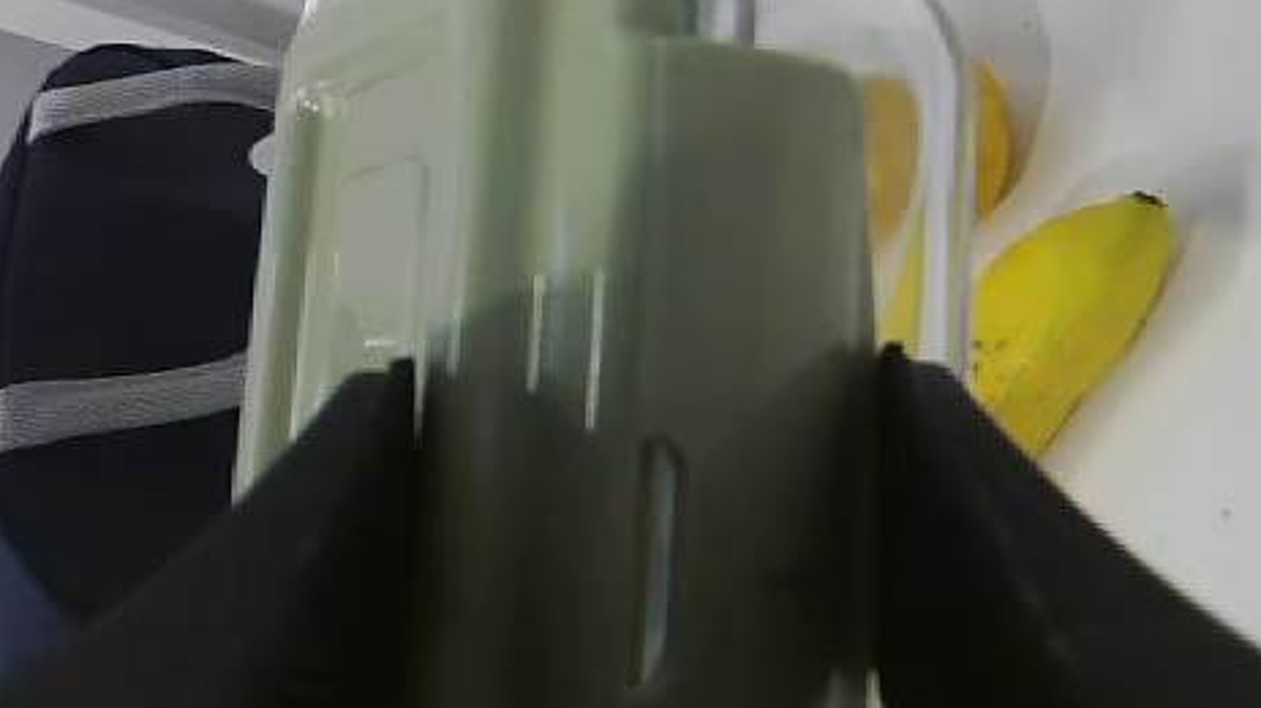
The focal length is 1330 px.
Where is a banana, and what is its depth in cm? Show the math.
Pixel: (1066, 298)
Opposite edges: (1005, 253), (1122, 350)
Size in the image = √((1122 − 1005)² + (350 − 253)²) = 152 px
Physical size ≈ 3.4 cm
Depth = focal length × physical size / size in the image = 1330 × 3.4 / 152 = 29.8 cm
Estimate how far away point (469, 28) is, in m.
0.120
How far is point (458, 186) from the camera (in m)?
0.117
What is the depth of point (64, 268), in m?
0.373
